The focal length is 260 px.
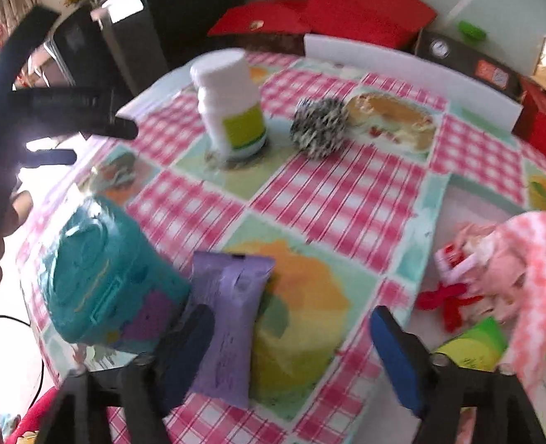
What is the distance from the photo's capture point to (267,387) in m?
0.136

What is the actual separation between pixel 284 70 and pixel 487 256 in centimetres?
36.4

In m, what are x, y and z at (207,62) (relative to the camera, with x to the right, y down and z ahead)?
(-0.058, -0.137, 0.183)

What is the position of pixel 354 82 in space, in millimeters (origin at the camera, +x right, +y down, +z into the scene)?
(110, -196, 304)

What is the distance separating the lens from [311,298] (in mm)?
163

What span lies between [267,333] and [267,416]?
5.6 cm

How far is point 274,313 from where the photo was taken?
162 mm

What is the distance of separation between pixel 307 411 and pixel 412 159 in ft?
0.767

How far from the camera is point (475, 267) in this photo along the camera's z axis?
0.359 ft

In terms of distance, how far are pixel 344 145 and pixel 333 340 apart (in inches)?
7.22

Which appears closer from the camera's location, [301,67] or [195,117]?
[195,117]

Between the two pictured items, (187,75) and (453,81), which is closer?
(453,81)

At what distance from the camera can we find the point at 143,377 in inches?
2.37

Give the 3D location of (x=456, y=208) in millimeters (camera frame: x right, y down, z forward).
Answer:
(155, -14, 175)

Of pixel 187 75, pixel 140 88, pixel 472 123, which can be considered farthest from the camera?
pixel 140 88

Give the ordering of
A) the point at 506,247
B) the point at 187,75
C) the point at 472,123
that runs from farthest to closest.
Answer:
the point at 187,75 → the point at 472,123 → the point at 506,247

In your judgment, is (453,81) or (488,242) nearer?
(488,242)

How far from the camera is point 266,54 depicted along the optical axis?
1.318 ft

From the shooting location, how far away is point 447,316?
4.81 inches

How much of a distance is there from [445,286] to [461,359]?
47mm

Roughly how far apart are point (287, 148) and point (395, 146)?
11.1 cm

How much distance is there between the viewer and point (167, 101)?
0.351m

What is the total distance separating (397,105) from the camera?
267 millimetres
